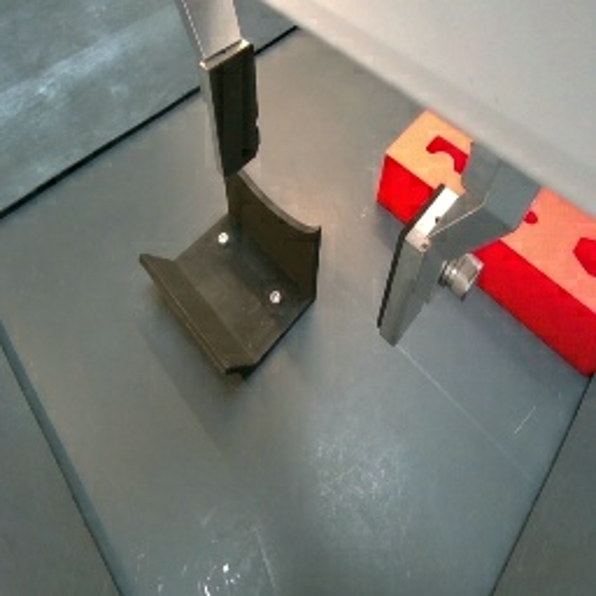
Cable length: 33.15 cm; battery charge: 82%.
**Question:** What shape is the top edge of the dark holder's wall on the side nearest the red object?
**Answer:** A concave curve

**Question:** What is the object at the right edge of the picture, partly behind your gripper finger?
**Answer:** A red block with a lighter orange top

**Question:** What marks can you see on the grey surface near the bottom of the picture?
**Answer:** It has pale scratches and scuff marks.

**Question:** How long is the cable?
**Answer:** 33.15 cm

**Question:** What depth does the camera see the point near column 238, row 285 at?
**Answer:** 0.343 meters

